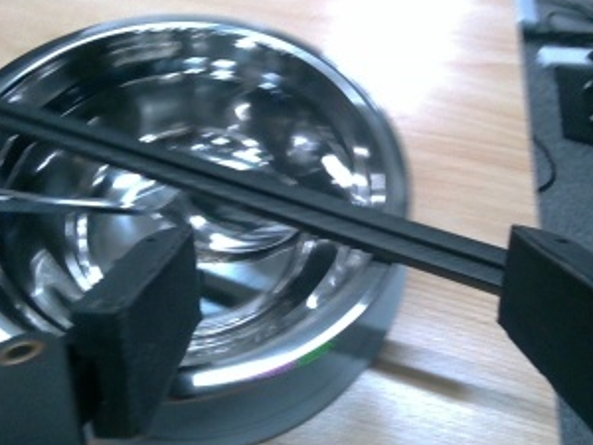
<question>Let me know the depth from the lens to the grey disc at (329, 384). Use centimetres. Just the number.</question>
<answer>14</answer>
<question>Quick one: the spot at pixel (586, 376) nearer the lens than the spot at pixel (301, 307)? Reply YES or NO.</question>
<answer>YES</answer>
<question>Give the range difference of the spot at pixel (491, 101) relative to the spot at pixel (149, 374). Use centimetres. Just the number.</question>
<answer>16</answer>
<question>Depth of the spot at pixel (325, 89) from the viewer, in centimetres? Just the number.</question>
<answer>16</answer>
